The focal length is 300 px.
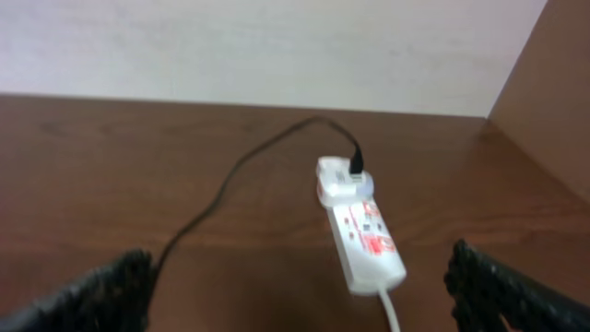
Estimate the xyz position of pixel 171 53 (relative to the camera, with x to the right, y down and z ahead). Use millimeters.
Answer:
(-217, -199, 537)

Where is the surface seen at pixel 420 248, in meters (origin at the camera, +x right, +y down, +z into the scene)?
(0.163, 0.106, 0.376)

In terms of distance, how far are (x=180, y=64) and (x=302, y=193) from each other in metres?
0.338

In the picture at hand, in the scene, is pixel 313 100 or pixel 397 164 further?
pixel 313 100

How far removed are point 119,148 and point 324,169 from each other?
325 millimetres

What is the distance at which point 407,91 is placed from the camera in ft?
2.104

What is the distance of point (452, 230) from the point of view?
406 mm

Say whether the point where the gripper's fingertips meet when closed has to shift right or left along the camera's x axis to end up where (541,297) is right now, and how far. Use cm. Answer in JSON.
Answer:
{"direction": "right", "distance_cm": 5.3}

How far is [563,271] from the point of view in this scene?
37.1cm

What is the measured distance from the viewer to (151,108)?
56.7 centimetres

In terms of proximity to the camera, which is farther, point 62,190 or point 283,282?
point 62,190

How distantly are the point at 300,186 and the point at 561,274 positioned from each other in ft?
1.132

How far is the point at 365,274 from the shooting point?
31.3 centimetres

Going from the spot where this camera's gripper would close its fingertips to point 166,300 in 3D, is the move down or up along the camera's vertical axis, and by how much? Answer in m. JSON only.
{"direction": "down", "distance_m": 0.100}

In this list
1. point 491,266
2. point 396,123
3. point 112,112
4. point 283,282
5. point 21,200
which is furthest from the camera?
point 396,123

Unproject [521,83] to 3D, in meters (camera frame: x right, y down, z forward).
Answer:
(0.468, -0.165, 0.604)

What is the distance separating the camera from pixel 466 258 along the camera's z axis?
0.084 meters

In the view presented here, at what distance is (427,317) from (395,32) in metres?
0.482

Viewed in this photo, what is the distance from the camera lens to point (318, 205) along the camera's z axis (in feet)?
1.368

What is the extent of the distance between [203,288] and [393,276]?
0.199 metres

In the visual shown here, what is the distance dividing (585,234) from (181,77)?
69.6 cm

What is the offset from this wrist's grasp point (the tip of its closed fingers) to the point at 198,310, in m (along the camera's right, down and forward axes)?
(-0.091, 0.108, 0.197)

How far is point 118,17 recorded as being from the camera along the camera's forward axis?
0.490 m

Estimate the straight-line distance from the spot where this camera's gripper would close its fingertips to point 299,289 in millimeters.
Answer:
244

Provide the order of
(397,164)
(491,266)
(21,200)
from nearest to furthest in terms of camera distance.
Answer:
(491,266) → (21,200) → (397,164)

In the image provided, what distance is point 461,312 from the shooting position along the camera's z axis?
8.7 centimetres
